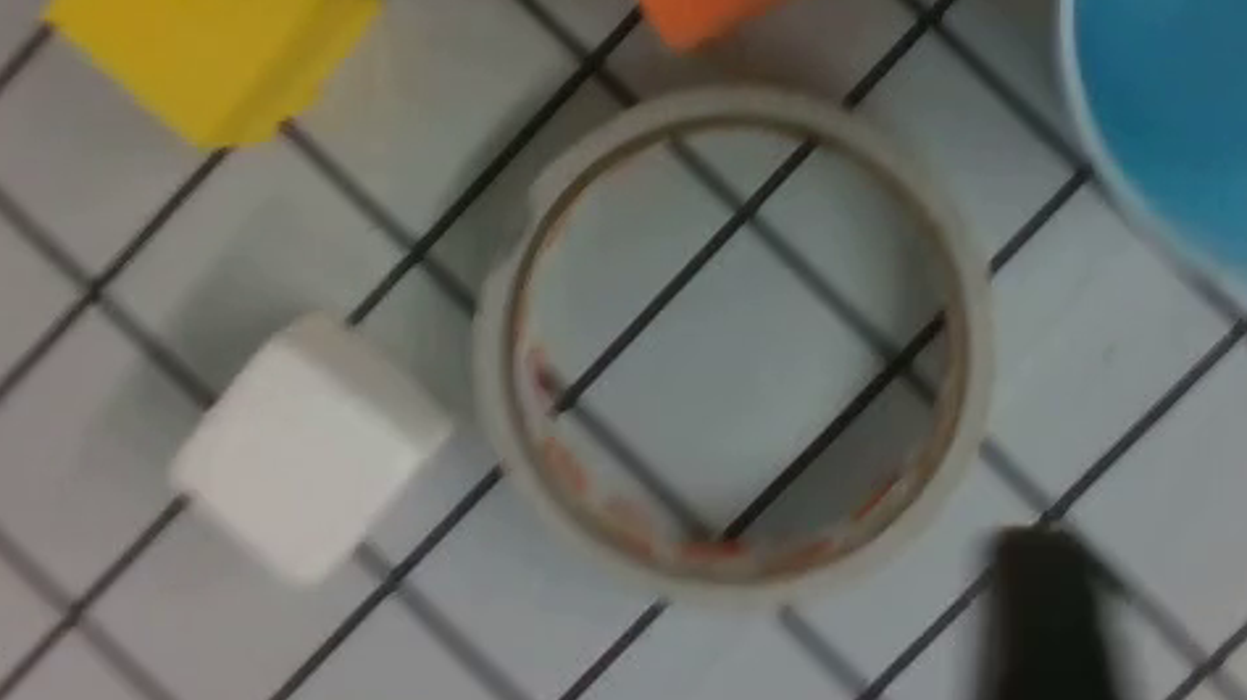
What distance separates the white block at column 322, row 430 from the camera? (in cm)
I'd say 28.6cm.
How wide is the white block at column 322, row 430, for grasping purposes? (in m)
My estimate is 0.036m.
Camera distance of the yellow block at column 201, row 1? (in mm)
It's about 280mm away.
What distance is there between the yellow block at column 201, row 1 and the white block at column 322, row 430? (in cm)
Looks like 7.8cm.
